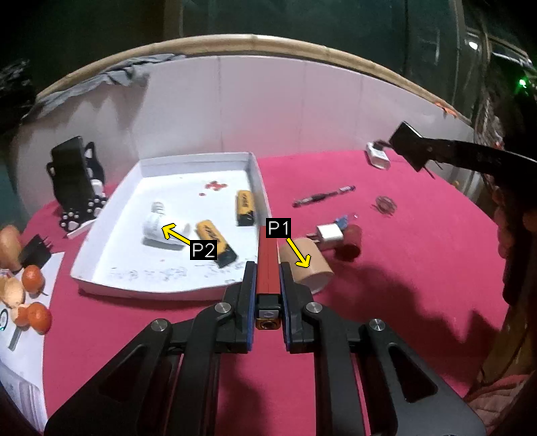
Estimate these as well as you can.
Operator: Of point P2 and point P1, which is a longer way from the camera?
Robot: point P2
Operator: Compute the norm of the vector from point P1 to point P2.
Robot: 175 mm
